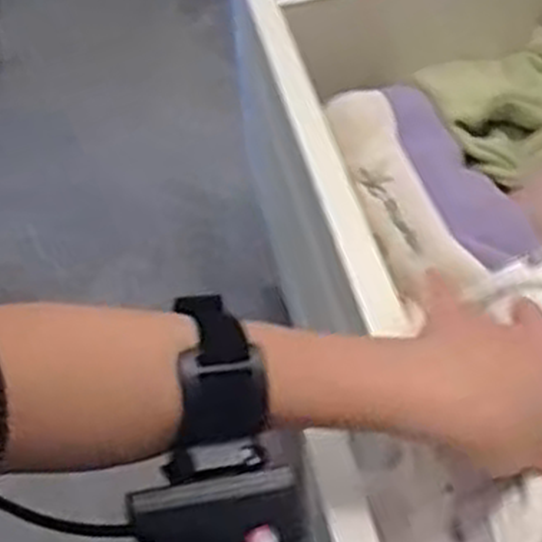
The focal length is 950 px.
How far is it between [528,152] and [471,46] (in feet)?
0.608

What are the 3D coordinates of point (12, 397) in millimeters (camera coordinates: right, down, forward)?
(-101, 48, 378)

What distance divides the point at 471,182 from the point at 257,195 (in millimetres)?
388

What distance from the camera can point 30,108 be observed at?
3.976ft

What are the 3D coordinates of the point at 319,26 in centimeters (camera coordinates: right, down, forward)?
(4.7, -23.3, 88.9)

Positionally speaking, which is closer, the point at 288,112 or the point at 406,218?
the point at 406,218

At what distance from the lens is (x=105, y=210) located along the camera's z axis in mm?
1145

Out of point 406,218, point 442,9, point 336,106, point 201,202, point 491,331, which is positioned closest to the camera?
point 491,331

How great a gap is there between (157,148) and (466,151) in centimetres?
49.2

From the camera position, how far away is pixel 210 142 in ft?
3.815

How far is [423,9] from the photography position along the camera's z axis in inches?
35.37

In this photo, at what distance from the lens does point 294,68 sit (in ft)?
2.985

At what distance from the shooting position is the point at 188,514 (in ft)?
1.333

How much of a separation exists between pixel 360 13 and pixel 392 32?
0.145ft

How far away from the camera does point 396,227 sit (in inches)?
27.16

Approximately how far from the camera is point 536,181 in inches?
31.38

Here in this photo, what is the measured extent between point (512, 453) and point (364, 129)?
1.227ft

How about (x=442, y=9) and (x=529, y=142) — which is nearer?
(x=529, y=142)

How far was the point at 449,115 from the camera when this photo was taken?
785mm

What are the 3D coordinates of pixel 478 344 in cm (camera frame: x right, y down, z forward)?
(9.4, 3.2, 44.9)

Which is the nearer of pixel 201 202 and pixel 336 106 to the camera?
pixel 336 106

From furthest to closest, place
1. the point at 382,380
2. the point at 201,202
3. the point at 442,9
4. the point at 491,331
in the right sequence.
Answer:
the point at 201,202, the point at 442,9, the point at 491,331, the point at 382,380

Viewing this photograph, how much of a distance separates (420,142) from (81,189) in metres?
0.519
